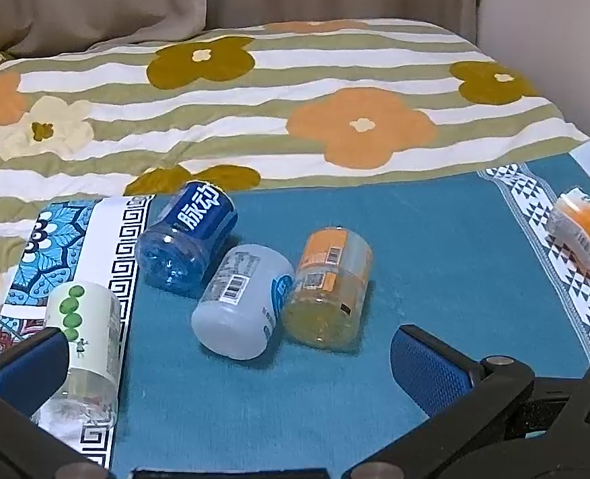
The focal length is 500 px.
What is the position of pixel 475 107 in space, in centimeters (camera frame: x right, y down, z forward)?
(40.2, -28.0, 102.2)

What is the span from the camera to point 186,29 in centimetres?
129.7

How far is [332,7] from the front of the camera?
149.6cm

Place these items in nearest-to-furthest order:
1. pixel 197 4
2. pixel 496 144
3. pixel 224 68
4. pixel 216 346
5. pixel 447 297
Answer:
pixel 216 346 → pixel 447 297 → pixel 496 144 → pixel 224 68 → pixel 197 4

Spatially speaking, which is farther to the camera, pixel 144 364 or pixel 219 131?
pixel 219 131

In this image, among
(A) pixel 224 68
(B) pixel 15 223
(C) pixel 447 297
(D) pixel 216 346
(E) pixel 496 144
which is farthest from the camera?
(A) pixel 224 68

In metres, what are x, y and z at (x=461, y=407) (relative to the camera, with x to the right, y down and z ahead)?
(0.030, 0.029, 0.082)

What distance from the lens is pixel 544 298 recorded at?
0.431 meters

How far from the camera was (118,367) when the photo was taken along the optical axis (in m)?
0.349

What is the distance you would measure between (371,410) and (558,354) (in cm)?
17.7

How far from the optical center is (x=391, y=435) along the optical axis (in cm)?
34.4

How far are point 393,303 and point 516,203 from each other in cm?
21.2

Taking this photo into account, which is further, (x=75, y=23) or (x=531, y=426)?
(x=75, y=23)

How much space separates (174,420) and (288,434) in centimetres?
8.5

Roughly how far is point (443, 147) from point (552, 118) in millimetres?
263

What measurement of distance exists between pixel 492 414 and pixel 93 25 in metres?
1.579

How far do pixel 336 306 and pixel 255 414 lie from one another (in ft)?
0.328

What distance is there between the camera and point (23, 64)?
1187 millimetres

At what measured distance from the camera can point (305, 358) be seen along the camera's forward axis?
39.3 cm

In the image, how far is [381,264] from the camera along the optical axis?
18.38 inches

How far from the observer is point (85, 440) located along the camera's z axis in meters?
0.332

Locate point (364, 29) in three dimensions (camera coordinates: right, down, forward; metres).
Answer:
(0.212, -0.594, 1.337)
